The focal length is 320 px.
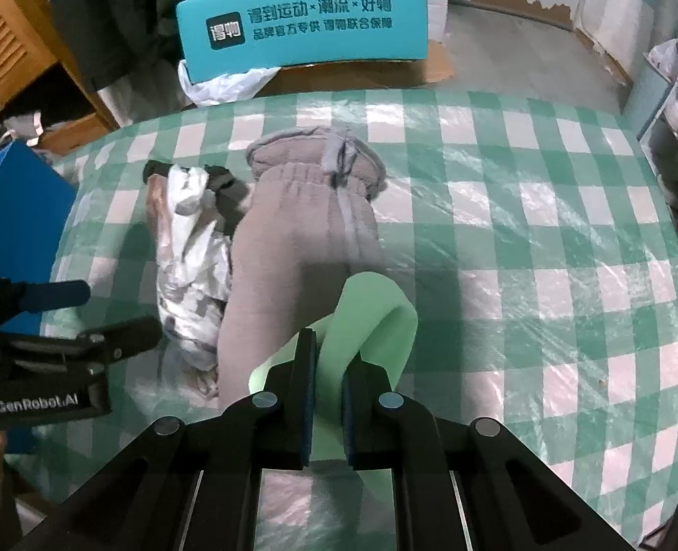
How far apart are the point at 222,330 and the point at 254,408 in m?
0.109

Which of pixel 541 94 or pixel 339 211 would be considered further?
pixel 541 94

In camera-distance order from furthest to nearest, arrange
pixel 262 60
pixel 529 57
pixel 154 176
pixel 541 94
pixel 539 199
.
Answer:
pixel 529 57
pixel 541 94
pixel 262 60
pixel 539 199
pixel 154 176

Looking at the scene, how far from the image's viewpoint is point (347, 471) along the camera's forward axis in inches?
6.40

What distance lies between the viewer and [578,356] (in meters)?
0.168

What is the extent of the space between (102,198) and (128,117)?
541 mm

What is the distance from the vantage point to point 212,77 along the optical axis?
1.202 ft

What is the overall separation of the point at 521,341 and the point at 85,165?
0.466 metres

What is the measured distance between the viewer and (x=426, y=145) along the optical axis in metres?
0.228

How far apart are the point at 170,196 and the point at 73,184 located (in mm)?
265

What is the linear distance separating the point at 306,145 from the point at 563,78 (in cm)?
119.9

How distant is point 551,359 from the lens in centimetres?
17.3

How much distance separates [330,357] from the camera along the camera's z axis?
105mm

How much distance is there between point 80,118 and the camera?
1.937 ft

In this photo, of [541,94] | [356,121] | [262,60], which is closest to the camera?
[356,121]

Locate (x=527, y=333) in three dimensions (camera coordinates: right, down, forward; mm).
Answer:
(126, 40, 182)

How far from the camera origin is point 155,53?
37.9cm

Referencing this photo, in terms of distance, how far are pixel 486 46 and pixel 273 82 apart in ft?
3.134

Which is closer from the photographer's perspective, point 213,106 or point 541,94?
point 213,106

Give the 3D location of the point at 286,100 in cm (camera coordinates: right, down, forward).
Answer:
(-4.5, -15.4, 24.6)

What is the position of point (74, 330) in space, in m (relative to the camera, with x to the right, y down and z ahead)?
(-0.226, 0.051, 0.197)

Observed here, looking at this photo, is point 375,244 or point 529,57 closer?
point 375,244

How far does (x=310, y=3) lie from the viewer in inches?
11.32
